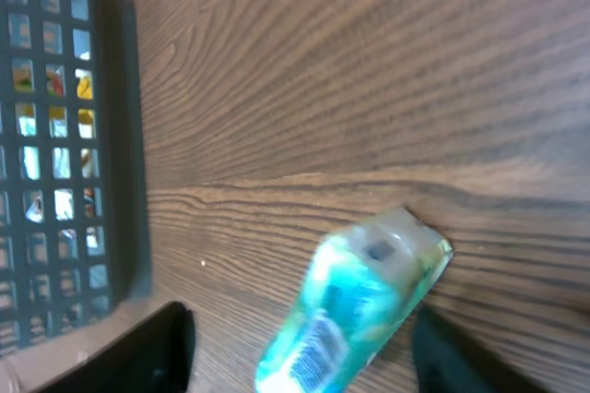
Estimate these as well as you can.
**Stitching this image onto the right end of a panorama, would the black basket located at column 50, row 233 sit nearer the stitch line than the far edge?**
yes

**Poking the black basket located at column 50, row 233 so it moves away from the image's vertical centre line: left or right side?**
right

